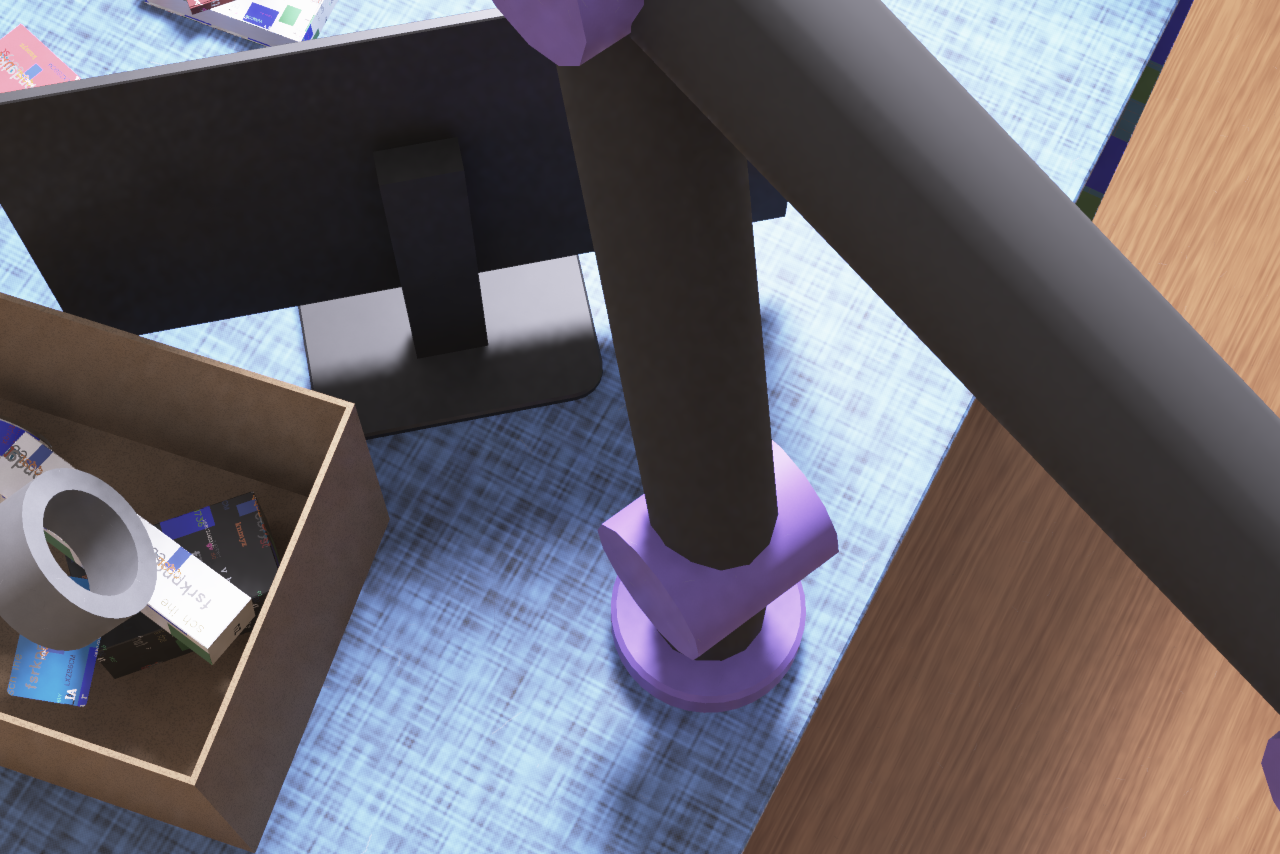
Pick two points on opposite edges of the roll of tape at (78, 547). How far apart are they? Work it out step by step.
Physical size ≈ 11.6 cm
Endpoints: (78, 470), (78, 648)
Apparent size = 648 − 470 = 178 px
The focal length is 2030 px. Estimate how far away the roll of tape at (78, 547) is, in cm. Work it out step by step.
Distance from the camera = focal length × physical size ÷ apparent size = 2030 × 11.6 ÷ 178 = 132.3 cm
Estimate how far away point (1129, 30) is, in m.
1.675
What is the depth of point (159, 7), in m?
1.672
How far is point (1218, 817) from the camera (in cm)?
224.7
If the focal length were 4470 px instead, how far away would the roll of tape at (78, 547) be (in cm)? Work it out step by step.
Distance from the camera = focal length × physical size ÷ apparent size = 4470 × 11.6 ÷ 178 = 291.3 cm
